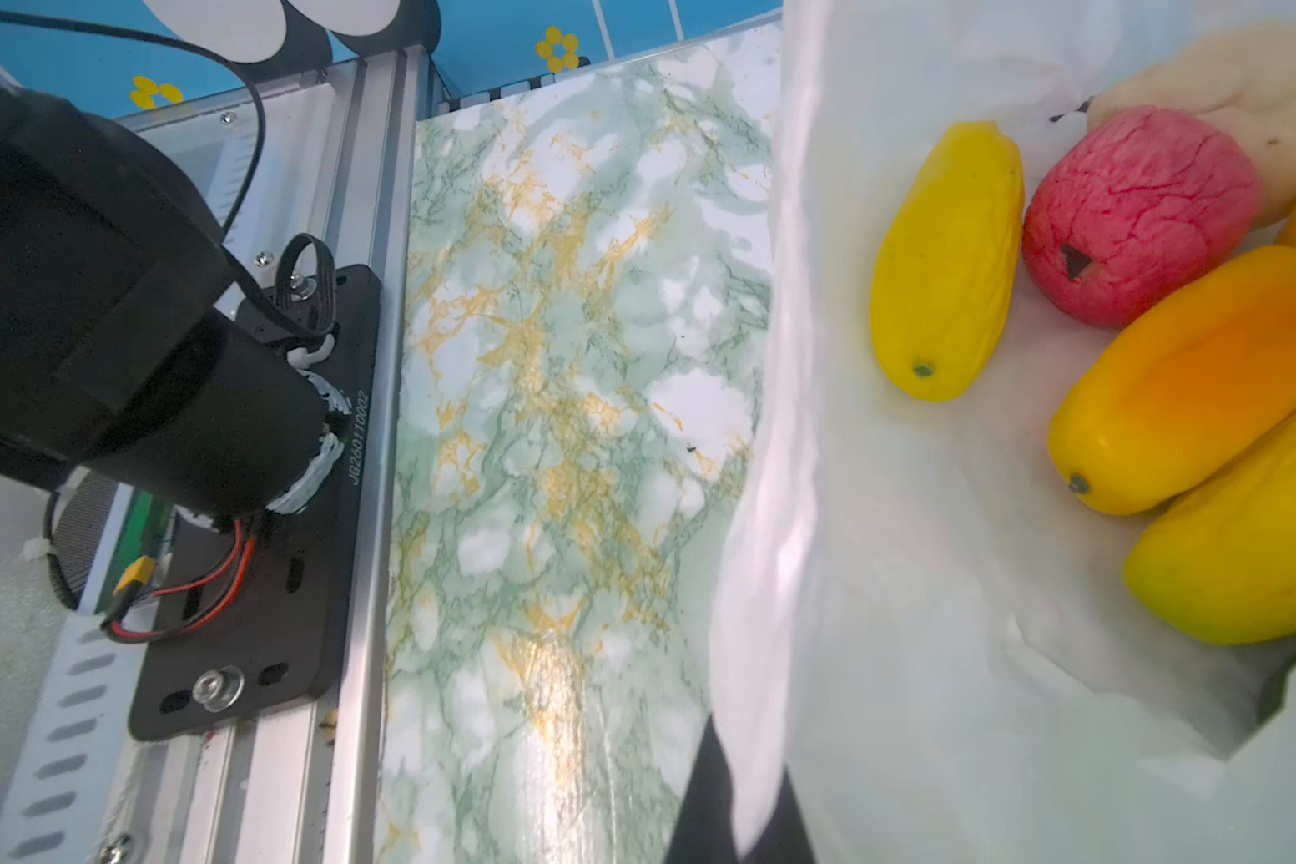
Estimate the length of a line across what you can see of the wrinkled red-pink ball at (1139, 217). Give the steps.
Real size ≈ 5.6 cm
Edge pixels: (1086, 136), (1183, 284)
Size in the image = √((1183 - 1086)² + (284 - 136)²) = 177 px
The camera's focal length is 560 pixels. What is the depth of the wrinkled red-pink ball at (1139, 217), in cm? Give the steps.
Depth = focal length · real size / size in the image = 560 · 5.6 / 177 = 17.7 cm
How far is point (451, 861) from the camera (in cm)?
17.5
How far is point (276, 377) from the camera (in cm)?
21.6
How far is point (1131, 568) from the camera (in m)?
0.174
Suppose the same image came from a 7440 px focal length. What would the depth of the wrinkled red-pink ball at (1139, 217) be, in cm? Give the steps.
Depth = focal length · real size / size in the image = 7440 · 5.6 / 177 = 235.4 cm
